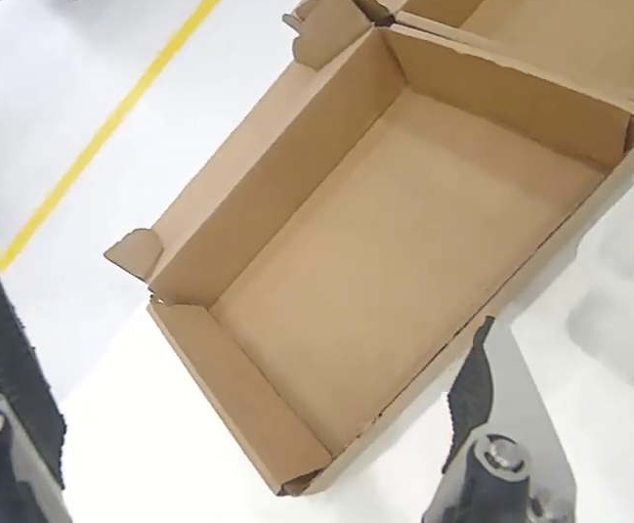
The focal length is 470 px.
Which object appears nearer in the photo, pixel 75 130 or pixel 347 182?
pixel 347 182

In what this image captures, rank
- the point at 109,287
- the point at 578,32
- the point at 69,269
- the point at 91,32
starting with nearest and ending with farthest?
the point at 578,32
the point at 109,287
the point at 69,269
the point at 91,32

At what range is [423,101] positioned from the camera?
1.477 ft

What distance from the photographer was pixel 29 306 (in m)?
1.683

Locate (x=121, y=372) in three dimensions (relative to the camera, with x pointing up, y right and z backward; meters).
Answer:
(-0.120, -0.211, -0.476)

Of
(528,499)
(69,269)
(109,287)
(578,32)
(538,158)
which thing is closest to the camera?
(528,499)

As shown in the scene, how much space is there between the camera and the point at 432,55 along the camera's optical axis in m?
0.403

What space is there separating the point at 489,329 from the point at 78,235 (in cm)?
187.6

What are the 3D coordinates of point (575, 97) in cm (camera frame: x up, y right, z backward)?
(10.3, 16.1, -32.4)

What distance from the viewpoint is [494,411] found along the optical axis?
95 mm

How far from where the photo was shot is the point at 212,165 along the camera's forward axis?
0.639m

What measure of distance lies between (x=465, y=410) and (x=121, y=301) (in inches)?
60.86

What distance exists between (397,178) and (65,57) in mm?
2505

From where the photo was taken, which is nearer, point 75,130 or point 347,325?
point 347,325

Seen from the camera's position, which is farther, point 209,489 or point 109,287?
point 109,287

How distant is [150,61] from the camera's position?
1.938m

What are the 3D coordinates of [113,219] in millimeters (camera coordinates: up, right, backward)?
(161, -753, -1665)

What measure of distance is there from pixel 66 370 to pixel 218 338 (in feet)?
4.416

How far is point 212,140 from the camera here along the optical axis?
1605 millimetres

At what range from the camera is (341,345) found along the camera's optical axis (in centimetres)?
38.3

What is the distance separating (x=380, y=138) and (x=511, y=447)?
39.9 centimetres

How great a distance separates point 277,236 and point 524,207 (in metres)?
0.208

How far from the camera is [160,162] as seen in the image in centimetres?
167.5
